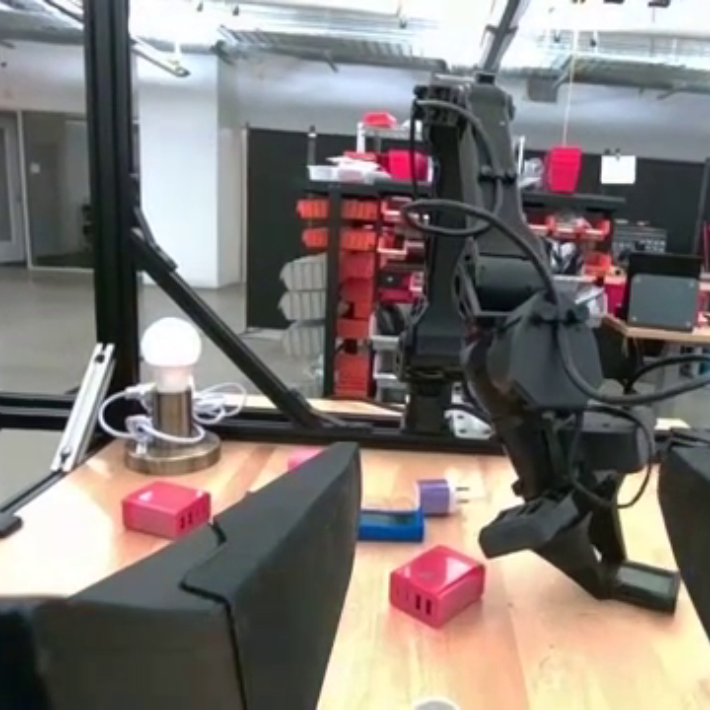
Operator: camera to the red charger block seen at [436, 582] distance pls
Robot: Roughly 442 mm.
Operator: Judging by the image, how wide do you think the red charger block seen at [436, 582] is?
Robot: About 61 mm, judging by the image.
